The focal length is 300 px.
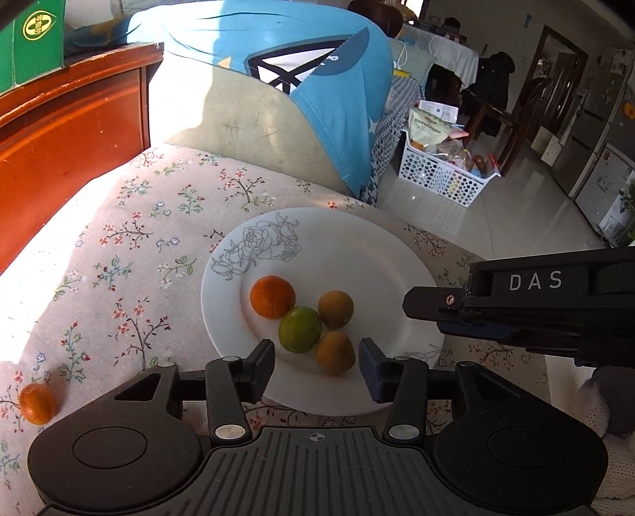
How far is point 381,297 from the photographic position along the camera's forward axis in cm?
26.0

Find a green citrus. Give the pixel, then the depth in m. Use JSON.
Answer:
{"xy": [300, 330], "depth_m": 0.196}

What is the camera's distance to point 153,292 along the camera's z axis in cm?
21.9

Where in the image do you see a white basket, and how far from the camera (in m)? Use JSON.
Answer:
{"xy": [445, 179], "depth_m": 1.104}

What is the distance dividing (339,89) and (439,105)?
1223mm

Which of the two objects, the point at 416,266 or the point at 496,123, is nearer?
the point at 416,266

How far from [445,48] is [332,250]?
7.518ft

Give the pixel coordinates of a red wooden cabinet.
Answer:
(72, 131)

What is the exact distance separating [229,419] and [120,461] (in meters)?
0.03

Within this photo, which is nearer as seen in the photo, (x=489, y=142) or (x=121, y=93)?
(x=121, y=93)

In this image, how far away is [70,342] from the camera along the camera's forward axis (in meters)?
0.17

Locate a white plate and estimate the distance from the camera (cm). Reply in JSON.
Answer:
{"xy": [357, 254], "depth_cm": 28.7}

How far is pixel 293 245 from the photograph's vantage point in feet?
0.92

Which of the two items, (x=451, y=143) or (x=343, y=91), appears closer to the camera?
(x=343, y=91)

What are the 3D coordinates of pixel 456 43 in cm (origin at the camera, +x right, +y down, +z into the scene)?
(102.9, -172.4, 153.1)

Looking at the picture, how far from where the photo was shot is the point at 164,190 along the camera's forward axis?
30.4 centimetres

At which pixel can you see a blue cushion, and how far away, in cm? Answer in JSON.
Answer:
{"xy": [278, 60], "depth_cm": 25.9}

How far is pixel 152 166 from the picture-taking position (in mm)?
329

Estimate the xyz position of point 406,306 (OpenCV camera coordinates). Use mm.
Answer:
(51, 19, 168)

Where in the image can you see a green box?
(36, 44)

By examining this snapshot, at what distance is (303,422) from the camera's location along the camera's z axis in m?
0.18

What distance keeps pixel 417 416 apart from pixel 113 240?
30.0cm

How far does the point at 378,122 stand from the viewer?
0.31 metres
